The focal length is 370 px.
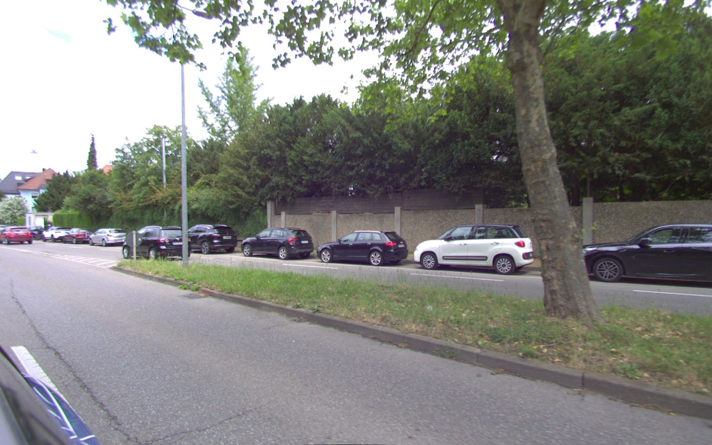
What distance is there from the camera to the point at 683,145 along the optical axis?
11922 millimetres

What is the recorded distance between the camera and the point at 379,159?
17.9 m

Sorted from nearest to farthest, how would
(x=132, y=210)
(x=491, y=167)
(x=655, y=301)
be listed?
(x=655, y=301), (x=491, y=167), (x=132, y=210)

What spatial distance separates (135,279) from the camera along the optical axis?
35.8 ft

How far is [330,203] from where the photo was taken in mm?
21415

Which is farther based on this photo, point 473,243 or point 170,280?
point 473,243

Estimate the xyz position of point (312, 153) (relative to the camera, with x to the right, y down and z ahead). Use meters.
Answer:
(-2.20, -3.78, 21.23)

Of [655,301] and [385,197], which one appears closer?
[655,301]

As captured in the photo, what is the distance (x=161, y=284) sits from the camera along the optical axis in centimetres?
980

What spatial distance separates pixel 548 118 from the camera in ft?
15.3

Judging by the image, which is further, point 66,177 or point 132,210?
point 66,177

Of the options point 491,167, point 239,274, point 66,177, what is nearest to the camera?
point 239,274

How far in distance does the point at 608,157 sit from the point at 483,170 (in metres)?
4.36

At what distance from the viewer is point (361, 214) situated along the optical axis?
19611mm

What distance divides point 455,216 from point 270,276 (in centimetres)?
1015

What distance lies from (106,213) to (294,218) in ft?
82.7

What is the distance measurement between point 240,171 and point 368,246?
12.1 meters

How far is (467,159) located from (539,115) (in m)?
11.3

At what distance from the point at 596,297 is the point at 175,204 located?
29.0 meters

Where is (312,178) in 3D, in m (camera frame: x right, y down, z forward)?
(-2.20, -2.35, 21.16)

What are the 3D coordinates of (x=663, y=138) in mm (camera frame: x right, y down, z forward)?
(10379, -2674, 12268)

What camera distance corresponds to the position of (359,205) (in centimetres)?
2016

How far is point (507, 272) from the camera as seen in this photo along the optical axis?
39.1ft
